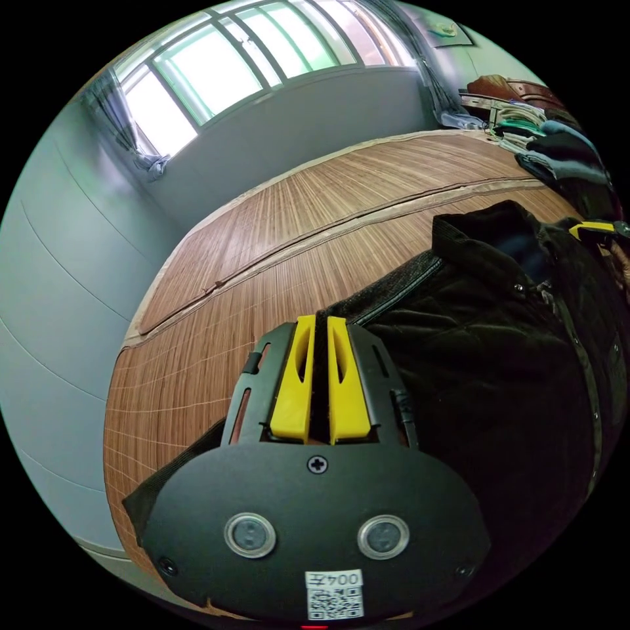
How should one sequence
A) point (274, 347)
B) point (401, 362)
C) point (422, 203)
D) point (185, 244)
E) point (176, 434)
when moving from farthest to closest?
point (185, 244) > point (422, 203) > point (176, 434) > point (401, 362) > point (274, 347)

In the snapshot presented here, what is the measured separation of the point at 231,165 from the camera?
1095 millimetres

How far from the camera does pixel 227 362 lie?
0.23 m

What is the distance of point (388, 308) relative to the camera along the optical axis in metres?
0.16

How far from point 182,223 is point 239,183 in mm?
731

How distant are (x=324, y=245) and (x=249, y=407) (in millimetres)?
260

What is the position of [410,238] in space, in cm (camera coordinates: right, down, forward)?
(12.6, -11.2, 21.8)

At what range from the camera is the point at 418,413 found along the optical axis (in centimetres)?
11.6

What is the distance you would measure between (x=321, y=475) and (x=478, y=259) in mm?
218

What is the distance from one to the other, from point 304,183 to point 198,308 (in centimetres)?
52.0

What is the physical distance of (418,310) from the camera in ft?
0.50

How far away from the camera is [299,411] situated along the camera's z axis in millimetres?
67

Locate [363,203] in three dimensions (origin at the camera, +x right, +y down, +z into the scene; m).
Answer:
(0.089, -0.227, 0.307)

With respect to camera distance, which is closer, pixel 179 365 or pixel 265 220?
pixel 179 365

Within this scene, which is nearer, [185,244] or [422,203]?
[422,203]

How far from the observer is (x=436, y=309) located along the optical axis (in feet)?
0.48

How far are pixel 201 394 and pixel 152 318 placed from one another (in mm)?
422

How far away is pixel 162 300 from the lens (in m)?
0.47

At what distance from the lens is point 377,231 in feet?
0.81

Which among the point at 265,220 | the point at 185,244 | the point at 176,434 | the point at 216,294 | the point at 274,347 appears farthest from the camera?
the point at 185,244

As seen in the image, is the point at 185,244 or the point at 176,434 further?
the point at 185,244

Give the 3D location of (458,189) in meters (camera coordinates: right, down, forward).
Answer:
(0.275, -0.256, 0.240)

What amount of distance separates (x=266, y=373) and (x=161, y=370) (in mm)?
365
